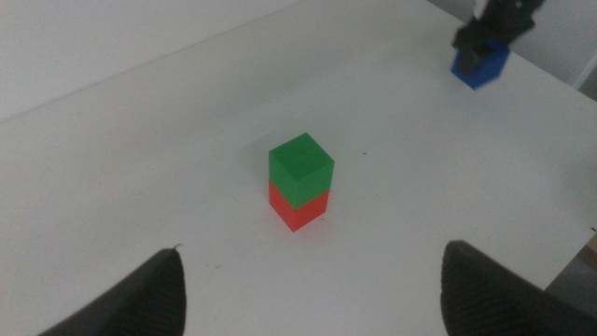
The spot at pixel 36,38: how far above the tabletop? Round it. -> ~10 centimeters
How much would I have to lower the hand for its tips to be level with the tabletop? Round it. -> ~33 centimeters
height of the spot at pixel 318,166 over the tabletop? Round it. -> ~11 centimeters
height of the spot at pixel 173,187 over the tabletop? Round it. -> ~0 centimeters
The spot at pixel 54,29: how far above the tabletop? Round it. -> ~11 centimeters
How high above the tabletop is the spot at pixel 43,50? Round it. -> ~8 centimeters
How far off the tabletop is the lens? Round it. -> ~44 centimeters
